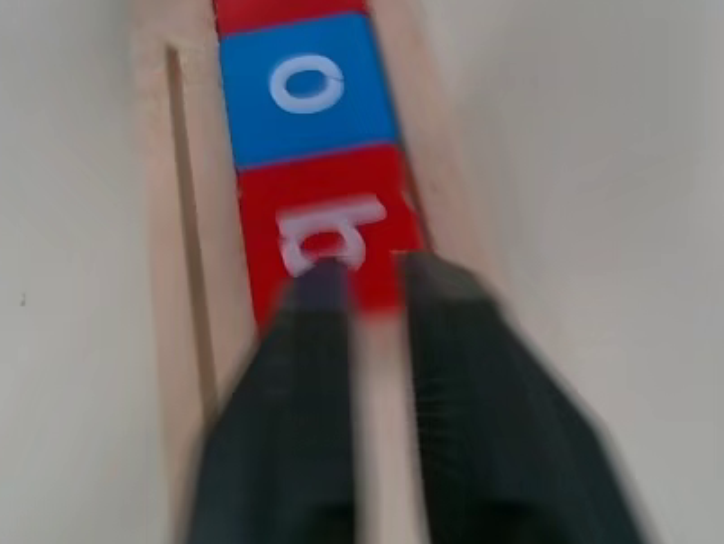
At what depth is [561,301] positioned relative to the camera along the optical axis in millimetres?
132

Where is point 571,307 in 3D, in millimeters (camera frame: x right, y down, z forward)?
(38, 6, 132)

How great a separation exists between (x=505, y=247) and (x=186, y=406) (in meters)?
0.065

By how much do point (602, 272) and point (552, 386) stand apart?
6.9 centimetres

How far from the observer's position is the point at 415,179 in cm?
13.3

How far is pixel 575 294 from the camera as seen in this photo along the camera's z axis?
133mm

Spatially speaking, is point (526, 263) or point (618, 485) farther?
point (526, 263)

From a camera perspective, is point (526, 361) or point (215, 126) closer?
point (526, 361)

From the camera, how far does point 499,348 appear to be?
2.89 inches

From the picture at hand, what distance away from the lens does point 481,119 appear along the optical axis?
146 millimetres

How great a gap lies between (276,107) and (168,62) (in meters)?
0.034

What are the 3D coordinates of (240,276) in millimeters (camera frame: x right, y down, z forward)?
(-23, 1, 132)

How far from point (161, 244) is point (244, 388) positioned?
7.3 centimetres

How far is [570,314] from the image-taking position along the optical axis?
13.2cm

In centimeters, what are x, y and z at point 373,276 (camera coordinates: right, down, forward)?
(0.2, 0.1, 11.9)

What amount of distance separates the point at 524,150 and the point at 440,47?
3.0 centimetres

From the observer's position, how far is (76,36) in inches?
6.35

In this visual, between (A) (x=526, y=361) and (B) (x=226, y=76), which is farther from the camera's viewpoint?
(B) (x=226, y=76)

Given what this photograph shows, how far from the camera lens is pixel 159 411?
0.130 m

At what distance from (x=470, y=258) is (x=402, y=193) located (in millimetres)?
18

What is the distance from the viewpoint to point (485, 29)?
0.503ft
